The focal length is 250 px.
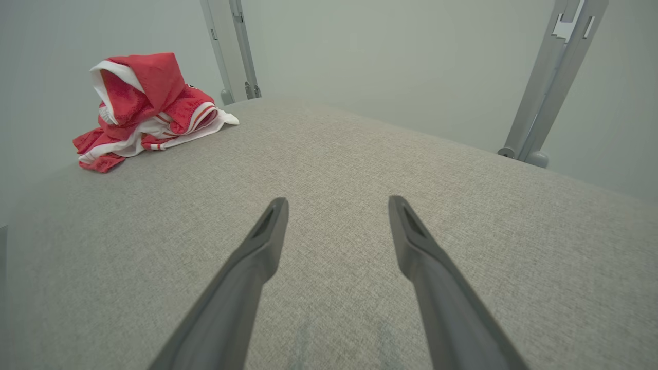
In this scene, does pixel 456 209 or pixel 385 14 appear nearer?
pixel 456 209

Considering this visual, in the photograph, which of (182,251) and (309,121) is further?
(309,121)

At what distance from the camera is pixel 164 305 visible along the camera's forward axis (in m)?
0.178

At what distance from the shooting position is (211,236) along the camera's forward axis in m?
0.222

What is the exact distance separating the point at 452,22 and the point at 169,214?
2.066 ft

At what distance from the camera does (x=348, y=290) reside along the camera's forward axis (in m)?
0.171

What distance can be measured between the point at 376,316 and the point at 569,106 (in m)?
0.588

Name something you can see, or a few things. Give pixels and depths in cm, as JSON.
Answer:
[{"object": "pale wall", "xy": [386, 62], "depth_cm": 67.2}, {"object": "garment", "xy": [147, 108], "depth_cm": 33.4}]

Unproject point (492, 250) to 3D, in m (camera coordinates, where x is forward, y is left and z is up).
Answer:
(0.188, -0.121, -0.049)

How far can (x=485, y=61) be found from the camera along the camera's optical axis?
52.7cm

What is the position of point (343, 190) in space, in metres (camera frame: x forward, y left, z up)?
(0.254, -0.014, -0.007)

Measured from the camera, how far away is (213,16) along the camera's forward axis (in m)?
0.915

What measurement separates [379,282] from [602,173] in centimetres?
60.3

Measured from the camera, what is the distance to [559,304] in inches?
6.02

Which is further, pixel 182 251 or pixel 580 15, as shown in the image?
pixel 580 15

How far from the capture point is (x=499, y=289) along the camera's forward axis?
16.3 cm

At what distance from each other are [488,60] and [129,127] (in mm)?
659

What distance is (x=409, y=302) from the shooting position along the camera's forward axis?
0.528ft
